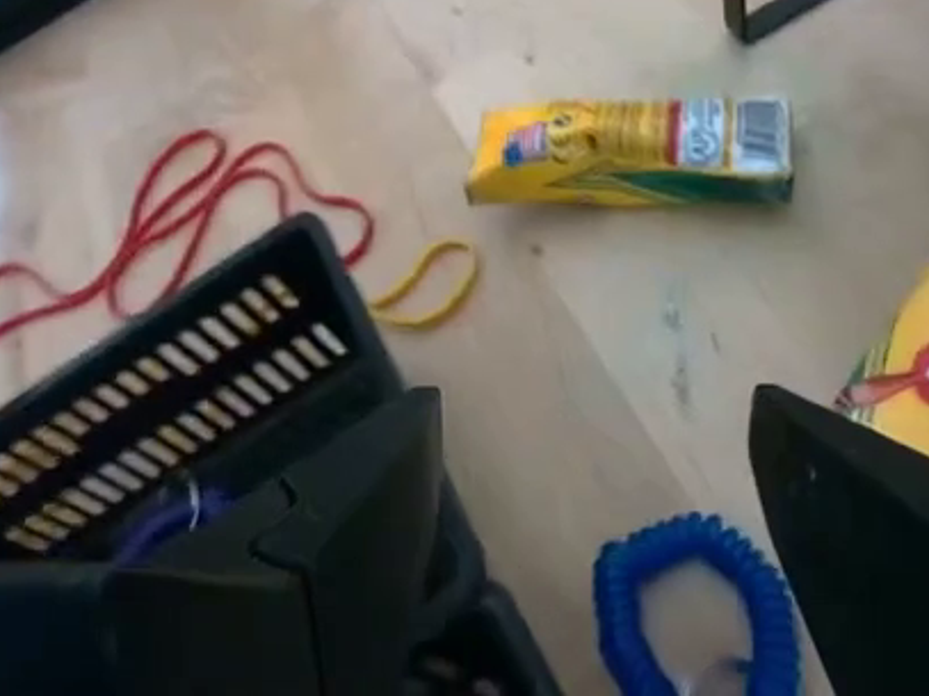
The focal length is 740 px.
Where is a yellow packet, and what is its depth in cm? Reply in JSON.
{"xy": [626, 151], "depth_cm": 21.2}
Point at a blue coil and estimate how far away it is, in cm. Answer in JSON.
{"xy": [692, 537], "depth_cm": 17.3}
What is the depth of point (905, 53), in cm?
22.8
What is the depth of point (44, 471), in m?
0.210
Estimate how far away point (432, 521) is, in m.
0.098
